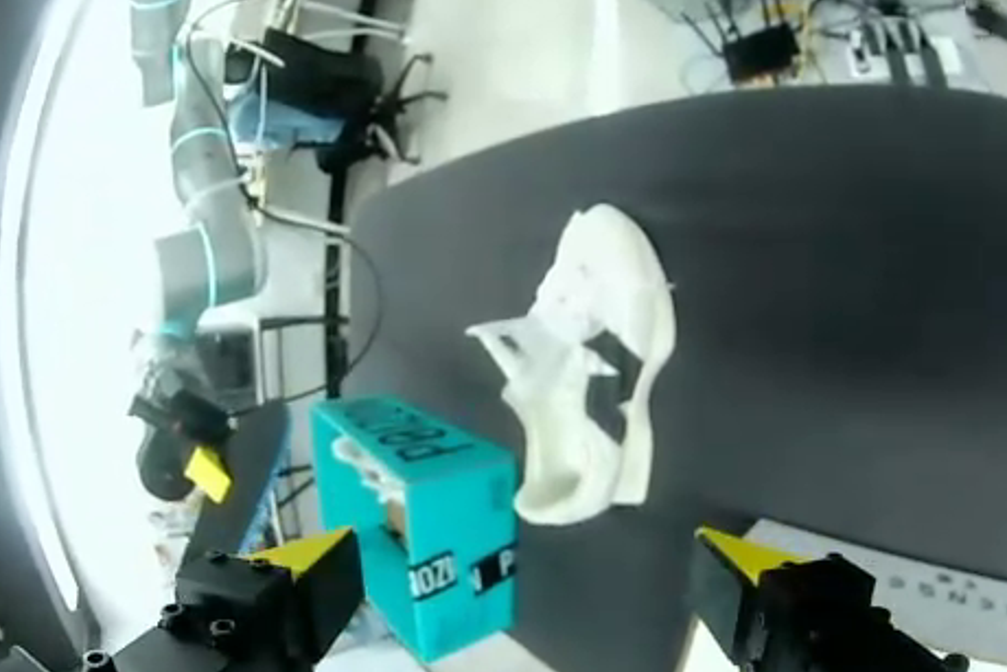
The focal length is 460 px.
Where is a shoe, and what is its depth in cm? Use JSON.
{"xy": [583, 360], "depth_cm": 37.3}
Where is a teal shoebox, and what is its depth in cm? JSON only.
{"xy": [423, 491], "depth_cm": 48.5}
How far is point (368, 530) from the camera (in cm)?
85.5
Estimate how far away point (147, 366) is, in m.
0.353
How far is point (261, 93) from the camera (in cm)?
149.4
